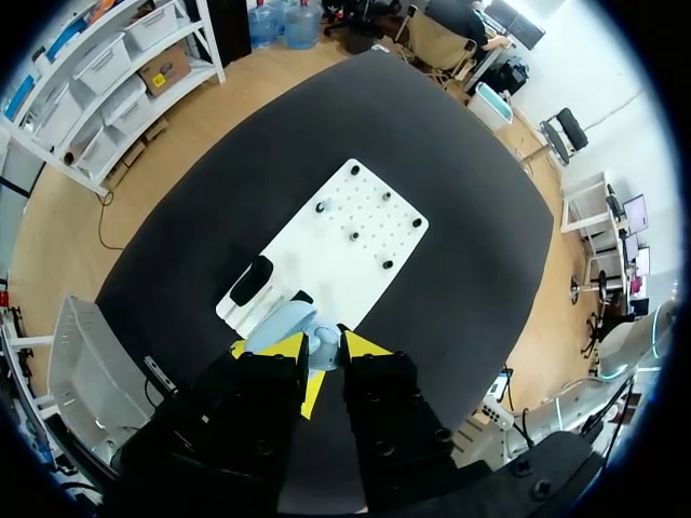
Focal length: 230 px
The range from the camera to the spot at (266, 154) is 32 cm.
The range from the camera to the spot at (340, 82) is 37 cm.
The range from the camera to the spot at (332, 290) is 29 cm.
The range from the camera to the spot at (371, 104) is 37 cm.
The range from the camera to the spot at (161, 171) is 102 cm.
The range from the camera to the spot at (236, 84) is 116 cm.
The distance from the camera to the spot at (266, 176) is 32 cm.
